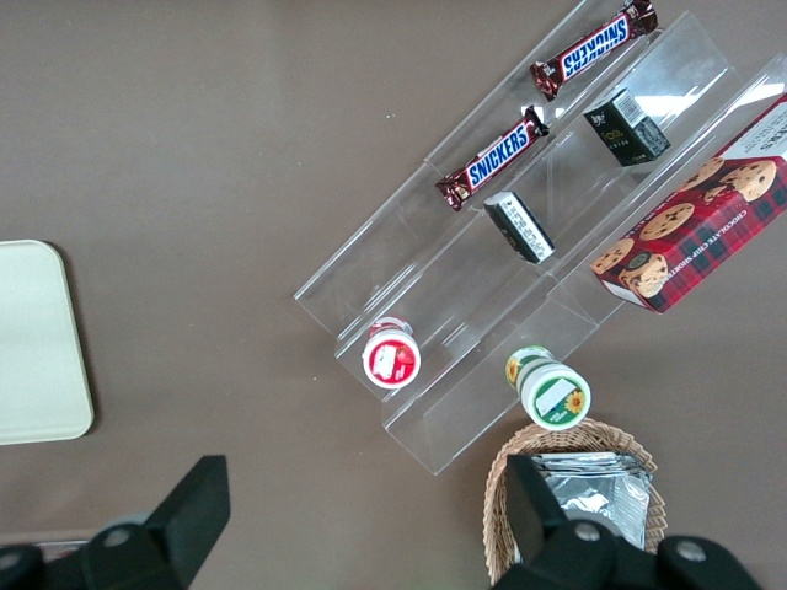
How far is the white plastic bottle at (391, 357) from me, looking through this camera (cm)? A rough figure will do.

42cm

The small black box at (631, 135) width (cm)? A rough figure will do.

5cm

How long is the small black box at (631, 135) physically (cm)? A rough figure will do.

7cm

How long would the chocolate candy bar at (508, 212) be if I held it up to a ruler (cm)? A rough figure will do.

7cm

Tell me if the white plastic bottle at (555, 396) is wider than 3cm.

yes

